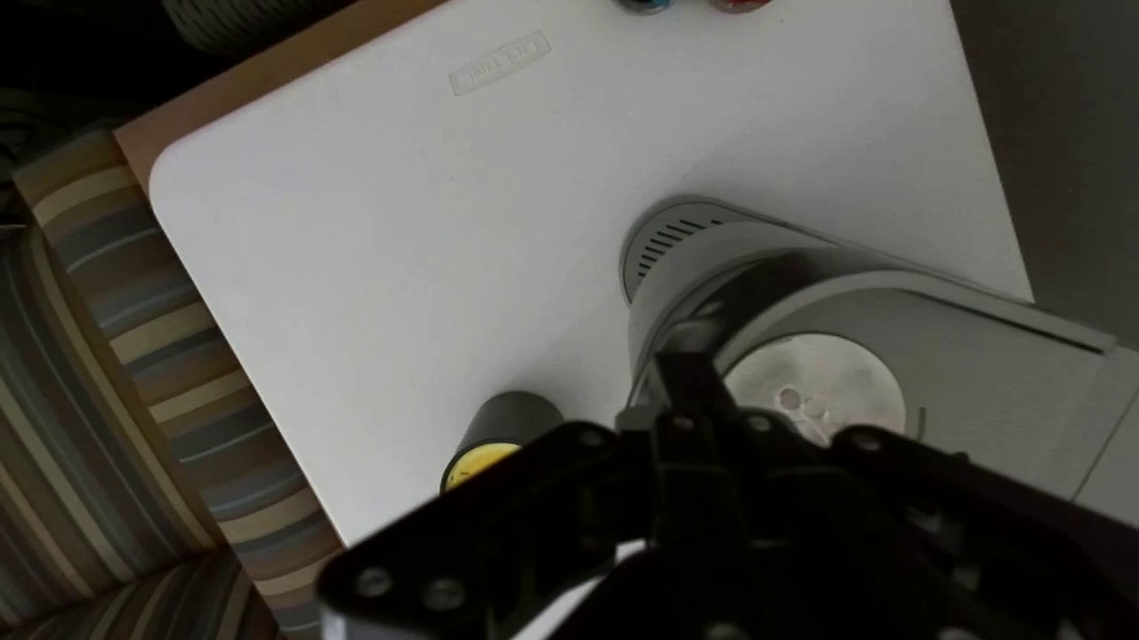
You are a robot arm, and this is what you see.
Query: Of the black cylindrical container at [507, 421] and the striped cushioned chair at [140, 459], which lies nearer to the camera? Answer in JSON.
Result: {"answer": "black cylindrical container"}
